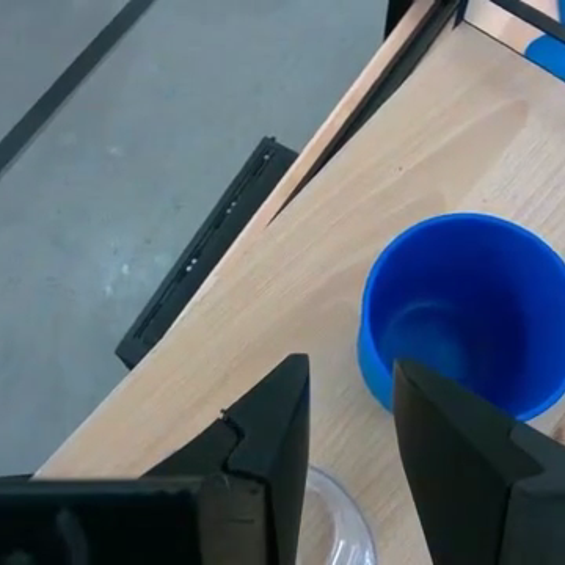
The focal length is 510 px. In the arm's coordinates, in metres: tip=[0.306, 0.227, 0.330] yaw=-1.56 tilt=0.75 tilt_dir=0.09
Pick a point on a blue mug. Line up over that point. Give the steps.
Blue mug: at (477, 306)
Going straight down, the gripper lands at: (350, 453)
Error right in the picture: about 0.068 m
Error up in the picture: about 0.068 m
Picture right, in the arm's axes = (cos(yaw), sin(yaw)) = (cos(-1.56), sin(-1.56)) = (0.011, -1.000)
Picture up, in the arm's axes = (-sin(yaw), cos(yaw)) = (1.000, 0.011)
Move = error right * picture right + error up * picture up = 0.068 * (0.011, -1.000) + 0.068 * (1.000, 0.011) = (0.069, -0.067) m
Goal = tip + move = (0.306, 0.227) + (0.069, -0.067) = (0.375, 0.160) m
Distance to move = sqrt(0.069^2 + (-0.067)^2) = 0.096 m
Lined up to begin with (within 0.02 m)? 0.096 >= 0.02, so no
